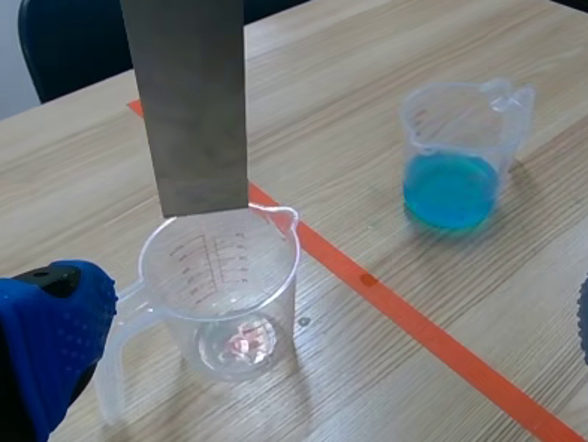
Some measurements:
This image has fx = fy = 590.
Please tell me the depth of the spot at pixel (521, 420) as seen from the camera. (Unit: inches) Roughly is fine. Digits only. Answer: 14
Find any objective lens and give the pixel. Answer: not in frame
